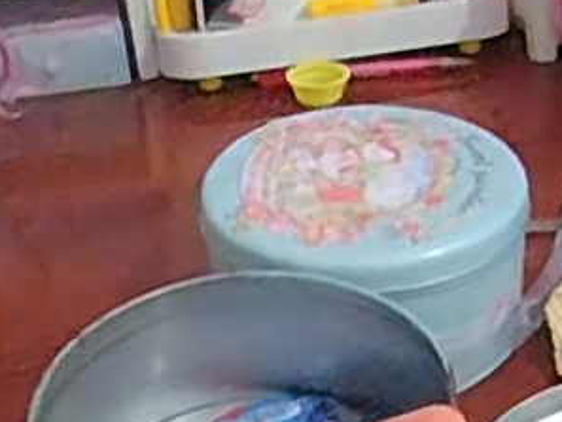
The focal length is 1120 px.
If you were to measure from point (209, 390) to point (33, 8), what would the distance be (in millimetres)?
345

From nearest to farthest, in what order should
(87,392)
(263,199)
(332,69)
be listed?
(87,392), (263,199), (332,69)

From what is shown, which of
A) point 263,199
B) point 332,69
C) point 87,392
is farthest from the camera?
point 332,69

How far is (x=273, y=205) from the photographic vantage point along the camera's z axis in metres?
0.439

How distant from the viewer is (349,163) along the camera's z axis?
0.461 metres

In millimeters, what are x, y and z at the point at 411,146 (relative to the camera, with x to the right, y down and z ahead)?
(55, -27, 473)

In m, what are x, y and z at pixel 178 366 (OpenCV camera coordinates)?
(-0.037, 0.057, 0.413)

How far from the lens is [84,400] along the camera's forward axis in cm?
39.5

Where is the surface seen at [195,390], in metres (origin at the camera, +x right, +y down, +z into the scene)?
(-0.032, 0.067, 0.421)

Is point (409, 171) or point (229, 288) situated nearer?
point (229, 288)

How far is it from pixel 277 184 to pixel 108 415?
4.51 inches

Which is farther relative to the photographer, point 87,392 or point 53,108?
point 53,108

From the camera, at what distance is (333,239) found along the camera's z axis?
1.371ft

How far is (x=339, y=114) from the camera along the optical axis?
0.501m

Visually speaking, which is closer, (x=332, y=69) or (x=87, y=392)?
(x=87, y=392)

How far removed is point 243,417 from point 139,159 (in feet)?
1.115

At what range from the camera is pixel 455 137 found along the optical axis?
0.481 metres

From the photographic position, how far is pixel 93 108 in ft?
2.352

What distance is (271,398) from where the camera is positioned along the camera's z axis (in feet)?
1.417

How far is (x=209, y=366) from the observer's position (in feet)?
1.372

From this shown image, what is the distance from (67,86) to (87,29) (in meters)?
0.038

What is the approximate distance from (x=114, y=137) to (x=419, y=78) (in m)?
0.200

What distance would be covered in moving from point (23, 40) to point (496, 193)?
1.170 ft
